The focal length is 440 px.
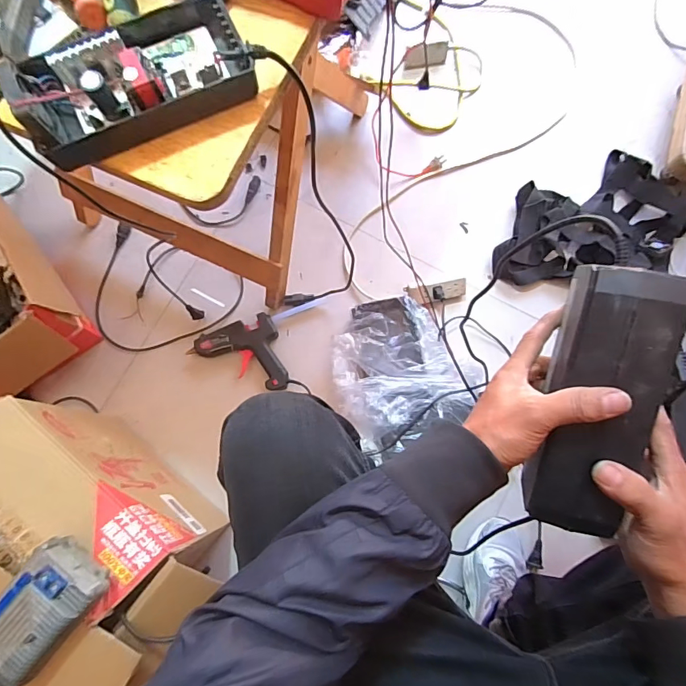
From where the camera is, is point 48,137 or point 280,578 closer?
point 280,578

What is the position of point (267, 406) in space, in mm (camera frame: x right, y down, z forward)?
(-65, 58, 384)

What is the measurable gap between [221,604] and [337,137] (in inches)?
38.75

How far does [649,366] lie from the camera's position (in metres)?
0.300

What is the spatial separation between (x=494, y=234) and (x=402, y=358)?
34.6cm

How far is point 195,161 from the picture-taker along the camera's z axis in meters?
0.392

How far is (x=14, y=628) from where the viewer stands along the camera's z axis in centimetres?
48.7

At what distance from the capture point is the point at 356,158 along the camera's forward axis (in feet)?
3.270

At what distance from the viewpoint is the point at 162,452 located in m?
0.901

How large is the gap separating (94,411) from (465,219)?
0.868 metres

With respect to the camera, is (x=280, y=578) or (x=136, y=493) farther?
(x=136, y=493)

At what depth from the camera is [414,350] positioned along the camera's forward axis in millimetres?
843

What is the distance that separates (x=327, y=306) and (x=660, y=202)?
721mm

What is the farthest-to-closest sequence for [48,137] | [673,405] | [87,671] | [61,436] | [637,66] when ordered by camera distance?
[637,66], [673,405], [61,436], [87,671], [48,137]

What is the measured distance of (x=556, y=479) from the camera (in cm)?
33.5

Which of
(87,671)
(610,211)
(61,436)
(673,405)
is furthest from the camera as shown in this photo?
(610,211)

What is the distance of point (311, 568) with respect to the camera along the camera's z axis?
29.0 centimetres

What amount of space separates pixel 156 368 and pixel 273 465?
0.655 meters

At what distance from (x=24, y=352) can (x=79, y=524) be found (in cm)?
34.2

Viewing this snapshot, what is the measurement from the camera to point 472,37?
103.3 cm

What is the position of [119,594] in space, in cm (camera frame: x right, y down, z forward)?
(-27.4, 31.2, 53.2)

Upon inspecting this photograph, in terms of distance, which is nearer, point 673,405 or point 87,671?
point 87,671

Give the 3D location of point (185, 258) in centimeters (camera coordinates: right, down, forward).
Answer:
(-31.9, -16.7, 93.8)
